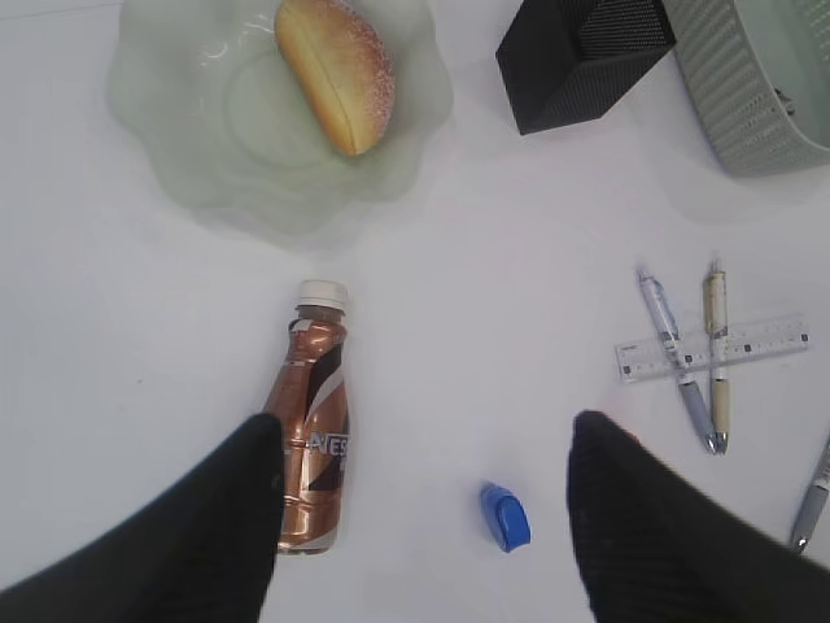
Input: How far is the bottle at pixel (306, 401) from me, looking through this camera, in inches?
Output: Approximately 15.2 in.
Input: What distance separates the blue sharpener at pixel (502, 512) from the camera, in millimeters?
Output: I'd estimate 410 mm.
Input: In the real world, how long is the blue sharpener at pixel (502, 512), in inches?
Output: Estimated 1.7 in.
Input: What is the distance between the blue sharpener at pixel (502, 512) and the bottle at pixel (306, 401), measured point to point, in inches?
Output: approx 5.7 in
